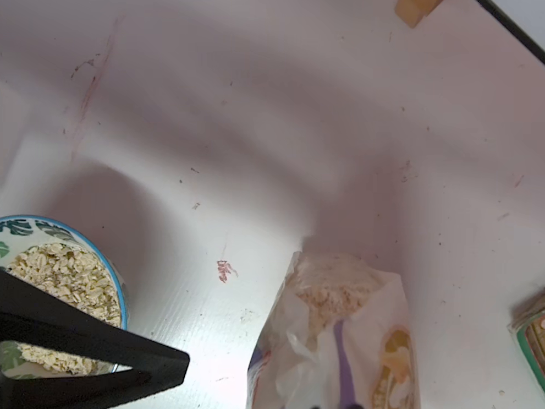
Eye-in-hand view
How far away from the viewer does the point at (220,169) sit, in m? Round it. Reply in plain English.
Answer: From the lens, the point at (220,169) is about 0.29 metres away.
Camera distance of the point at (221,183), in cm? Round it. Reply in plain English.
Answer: The distance between the lens and the point at (221,183) is 29 centimetres.
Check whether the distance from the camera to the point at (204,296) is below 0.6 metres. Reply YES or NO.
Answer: YES
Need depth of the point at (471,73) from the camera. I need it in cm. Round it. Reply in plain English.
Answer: The point at (471,73) sits 26 centimetres from the camera.
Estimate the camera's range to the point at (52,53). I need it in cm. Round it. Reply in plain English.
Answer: The camera sees the point at (52,53) at a depth of 31 centimetres.
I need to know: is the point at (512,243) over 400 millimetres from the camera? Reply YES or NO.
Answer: NO
